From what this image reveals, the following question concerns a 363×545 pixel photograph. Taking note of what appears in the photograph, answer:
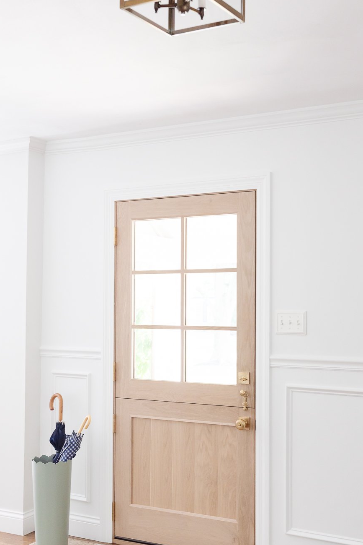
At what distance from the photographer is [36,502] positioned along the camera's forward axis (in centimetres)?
369

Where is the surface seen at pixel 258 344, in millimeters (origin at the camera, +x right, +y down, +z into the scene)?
(420, 394, 3535)

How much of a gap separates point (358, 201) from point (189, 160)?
3.40ft

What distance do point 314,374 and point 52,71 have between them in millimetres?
1957

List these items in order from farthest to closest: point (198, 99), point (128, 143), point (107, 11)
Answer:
1. point (128, 143)
2. point (198, 99)
3. point (107, 11)

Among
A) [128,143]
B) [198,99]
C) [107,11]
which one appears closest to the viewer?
[107,11]

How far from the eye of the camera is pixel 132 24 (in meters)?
2.48

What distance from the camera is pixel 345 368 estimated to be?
328 cm

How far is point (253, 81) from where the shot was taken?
10.0 feet

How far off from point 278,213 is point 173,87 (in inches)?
34.4

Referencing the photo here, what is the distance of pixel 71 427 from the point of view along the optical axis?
13.5 ft

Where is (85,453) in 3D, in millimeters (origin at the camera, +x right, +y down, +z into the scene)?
(-596, 1119, 4045)

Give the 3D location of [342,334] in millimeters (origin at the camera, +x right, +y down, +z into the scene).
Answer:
(823, 316, 3308)

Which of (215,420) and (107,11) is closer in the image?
(107,11)

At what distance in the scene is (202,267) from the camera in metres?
3.75

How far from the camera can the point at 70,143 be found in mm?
4202

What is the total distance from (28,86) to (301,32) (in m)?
1.40

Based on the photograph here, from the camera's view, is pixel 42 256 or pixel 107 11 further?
pixel 42 256

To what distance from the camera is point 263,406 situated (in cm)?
350

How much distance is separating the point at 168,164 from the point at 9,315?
1.43 m

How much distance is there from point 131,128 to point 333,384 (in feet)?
6.19

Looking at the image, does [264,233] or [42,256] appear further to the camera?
[42,256]

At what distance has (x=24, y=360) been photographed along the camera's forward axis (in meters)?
4.16
